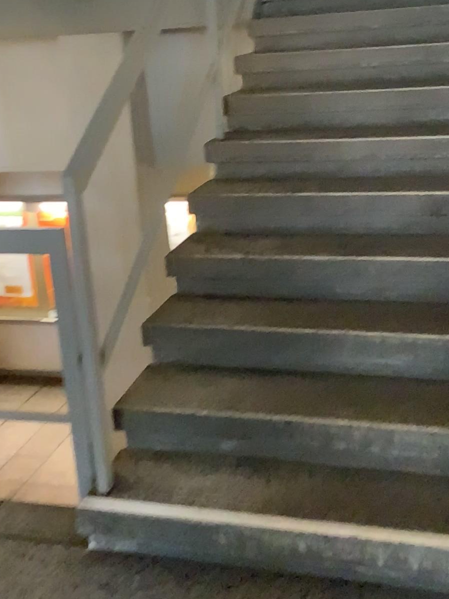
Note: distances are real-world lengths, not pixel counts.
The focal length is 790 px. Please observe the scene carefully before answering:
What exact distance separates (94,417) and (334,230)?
1.13 meters

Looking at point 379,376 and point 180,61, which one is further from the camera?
point 180,61

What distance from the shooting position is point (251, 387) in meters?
2.57

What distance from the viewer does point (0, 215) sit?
237 centimetres

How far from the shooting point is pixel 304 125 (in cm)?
346

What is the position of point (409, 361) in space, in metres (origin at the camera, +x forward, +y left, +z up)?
(2.53, -0.58, -0.19)

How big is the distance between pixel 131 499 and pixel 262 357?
628mm

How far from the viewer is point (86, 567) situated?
2321mm

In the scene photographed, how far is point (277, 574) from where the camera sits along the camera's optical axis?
224 cm

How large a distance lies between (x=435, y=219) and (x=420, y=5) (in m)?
1.43

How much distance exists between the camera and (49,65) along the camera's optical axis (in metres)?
4.65

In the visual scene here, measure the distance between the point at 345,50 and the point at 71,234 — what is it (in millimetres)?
2029

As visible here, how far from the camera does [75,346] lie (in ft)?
7.72

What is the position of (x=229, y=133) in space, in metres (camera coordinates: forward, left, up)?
(3.57, -0.02, 0.76)

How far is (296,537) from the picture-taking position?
7.23 ft

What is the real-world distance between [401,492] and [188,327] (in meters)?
0.91

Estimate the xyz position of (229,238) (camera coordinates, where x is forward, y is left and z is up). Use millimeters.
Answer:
(3069, -18, 239)

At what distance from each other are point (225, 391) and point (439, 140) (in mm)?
1441

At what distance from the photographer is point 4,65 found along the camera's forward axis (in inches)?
189
